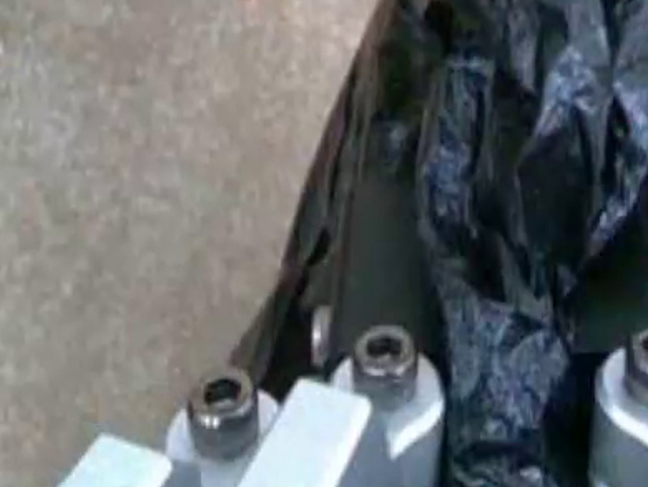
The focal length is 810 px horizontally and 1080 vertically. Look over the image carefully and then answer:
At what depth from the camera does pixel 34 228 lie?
0.441 metres

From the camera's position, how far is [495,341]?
98 mm

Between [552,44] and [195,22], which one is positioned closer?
[552,44]

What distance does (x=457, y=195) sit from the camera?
0.105 meters

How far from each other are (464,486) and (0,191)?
15.48 inches

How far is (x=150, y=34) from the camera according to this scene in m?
0.496

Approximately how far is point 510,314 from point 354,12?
468mm

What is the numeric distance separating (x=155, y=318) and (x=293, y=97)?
5.47 inches

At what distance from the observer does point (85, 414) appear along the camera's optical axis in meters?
0.421

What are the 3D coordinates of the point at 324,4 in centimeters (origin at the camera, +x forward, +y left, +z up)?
(54.5, -0.1, 12.2)

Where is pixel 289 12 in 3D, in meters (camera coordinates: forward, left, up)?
(0.534, 0.022, 0.115)

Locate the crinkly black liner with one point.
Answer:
[507,220]

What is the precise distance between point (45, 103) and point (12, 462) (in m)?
0.148

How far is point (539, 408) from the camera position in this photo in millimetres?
96

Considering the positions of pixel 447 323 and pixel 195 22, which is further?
pixel 195 22

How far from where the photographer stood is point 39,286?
432mm

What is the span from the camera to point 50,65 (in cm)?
47.1
